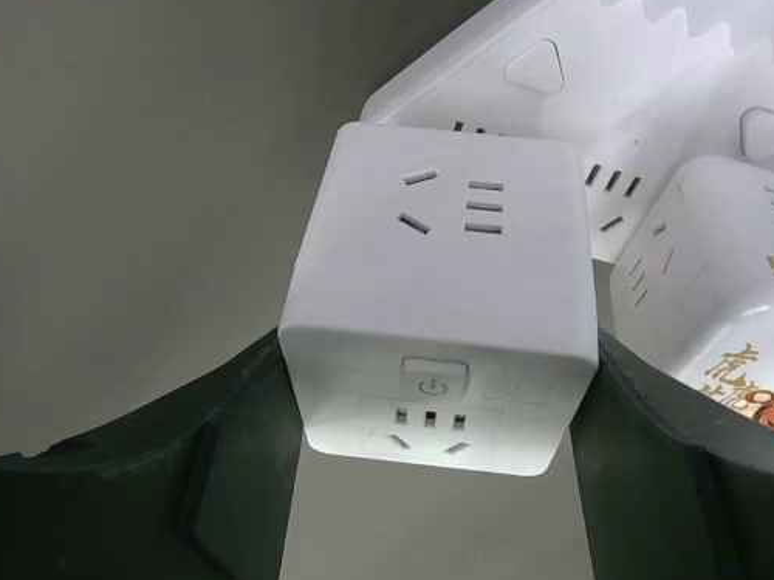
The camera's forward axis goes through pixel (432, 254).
How is the white cube socket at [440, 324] positioned relative to the camera? Give its x, y, z in millimeters, where the axes are x right, y down, z forward. (1, 13, 110)
What are the camera-frame x, y, z coordinates of the white triangular power strip, in millimeters? The axes are x right, y down, z forward. (56, -52, 148)
